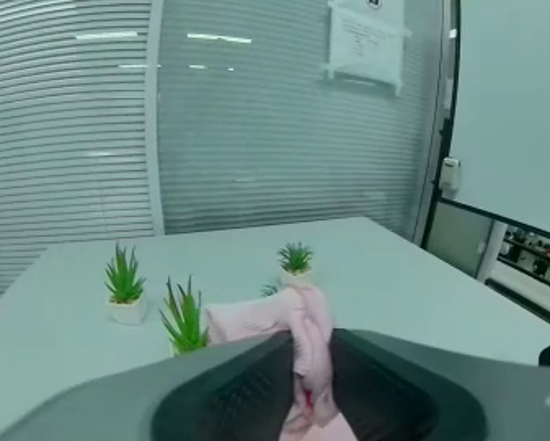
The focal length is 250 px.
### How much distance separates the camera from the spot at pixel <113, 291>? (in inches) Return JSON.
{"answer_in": 13.5}

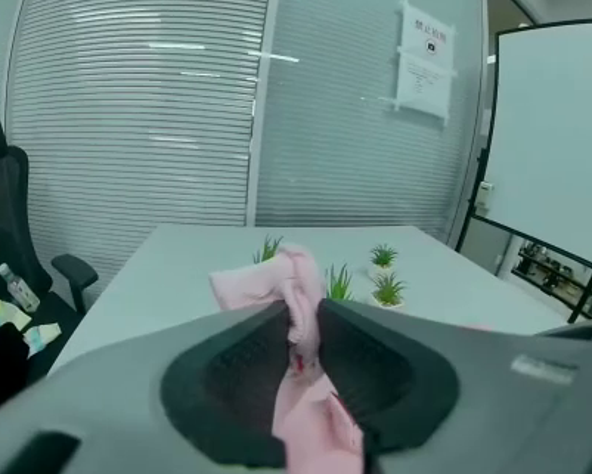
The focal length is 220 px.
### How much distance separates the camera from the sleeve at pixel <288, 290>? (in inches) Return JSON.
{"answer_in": 4.8}

